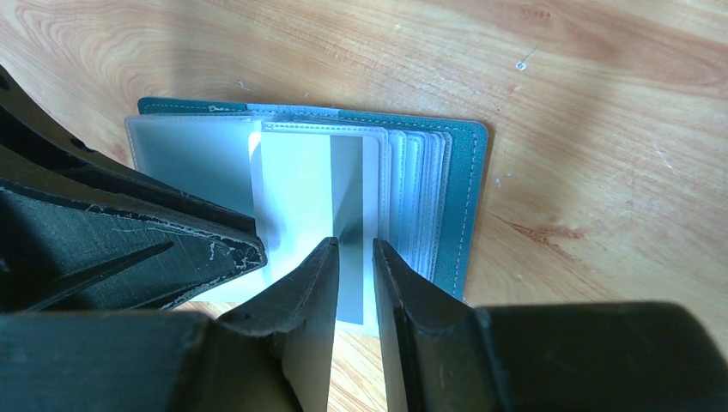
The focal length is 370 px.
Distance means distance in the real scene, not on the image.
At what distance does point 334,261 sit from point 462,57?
8.5 centimetres

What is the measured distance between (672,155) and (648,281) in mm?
42

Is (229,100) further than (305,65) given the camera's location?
Yes

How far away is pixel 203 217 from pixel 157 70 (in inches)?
4.39

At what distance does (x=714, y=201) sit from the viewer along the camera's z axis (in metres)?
0.11

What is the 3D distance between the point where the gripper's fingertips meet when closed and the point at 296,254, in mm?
27

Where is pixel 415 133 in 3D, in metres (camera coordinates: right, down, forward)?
(0.020, -0.026, 0.137)

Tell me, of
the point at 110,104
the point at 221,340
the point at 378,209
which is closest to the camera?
the point at 221,340

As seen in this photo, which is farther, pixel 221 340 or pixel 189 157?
pixel 189 157

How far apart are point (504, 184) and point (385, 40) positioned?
0.233 ft

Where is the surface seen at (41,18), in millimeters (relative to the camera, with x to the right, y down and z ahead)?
(-218, -127, 251)

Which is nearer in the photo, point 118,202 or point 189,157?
point 118,202

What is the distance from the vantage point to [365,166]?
142 millimetres

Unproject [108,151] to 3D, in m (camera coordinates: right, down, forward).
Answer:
(-0.175, -0.036, 0.254)

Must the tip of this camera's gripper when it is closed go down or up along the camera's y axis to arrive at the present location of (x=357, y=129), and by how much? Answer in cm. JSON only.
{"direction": "up", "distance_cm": 4.6}

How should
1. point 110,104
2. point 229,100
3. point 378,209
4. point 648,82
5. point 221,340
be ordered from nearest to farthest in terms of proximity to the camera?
point 221,340 < point 648,82 < point 378,209 < point 229,100 < point 110,104

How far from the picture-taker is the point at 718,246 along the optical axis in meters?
0.11

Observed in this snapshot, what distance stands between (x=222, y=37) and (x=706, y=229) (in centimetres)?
20.6

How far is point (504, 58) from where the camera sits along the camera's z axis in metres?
0.12

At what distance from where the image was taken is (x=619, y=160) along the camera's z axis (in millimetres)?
116

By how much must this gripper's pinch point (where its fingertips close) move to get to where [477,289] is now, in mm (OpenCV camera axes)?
(54, 17, 1)

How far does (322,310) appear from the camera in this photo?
0.09 m

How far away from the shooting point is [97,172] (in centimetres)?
13.6

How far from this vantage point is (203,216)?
0.15 meters

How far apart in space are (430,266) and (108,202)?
0.397ft

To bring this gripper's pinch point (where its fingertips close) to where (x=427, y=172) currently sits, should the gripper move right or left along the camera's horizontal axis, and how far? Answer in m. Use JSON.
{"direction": "right", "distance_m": 0.031}

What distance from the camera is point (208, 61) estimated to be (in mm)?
188
